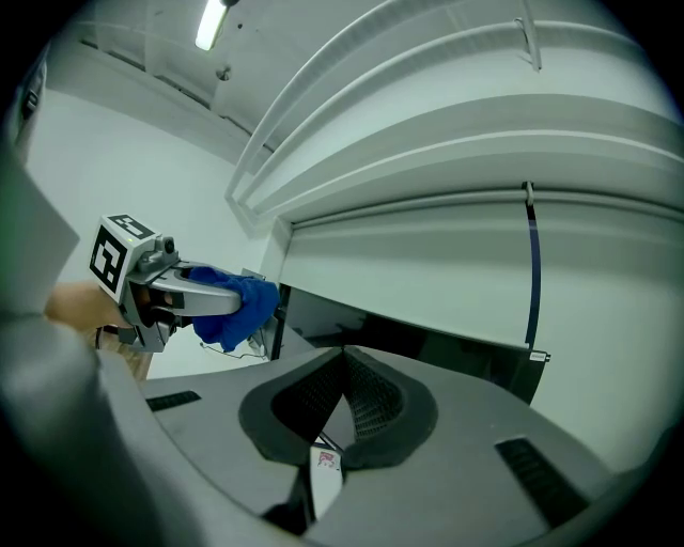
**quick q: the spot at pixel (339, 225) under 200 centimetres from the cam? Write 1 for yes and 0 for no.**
1

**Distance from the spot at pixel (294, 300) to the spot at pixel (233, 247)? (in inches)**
Approximately 76.6 inches.

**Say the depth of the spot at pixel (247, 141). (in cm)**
Approximately 193.4 centimetres.

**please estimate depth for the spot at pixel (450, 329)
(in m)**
Approximately 0.548 metres.

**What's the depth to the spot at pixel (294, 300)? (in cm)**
Approximately 52.2 centimetres.

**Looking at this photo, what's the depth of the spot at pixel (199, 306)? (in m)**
Approximately 0.132 metres.

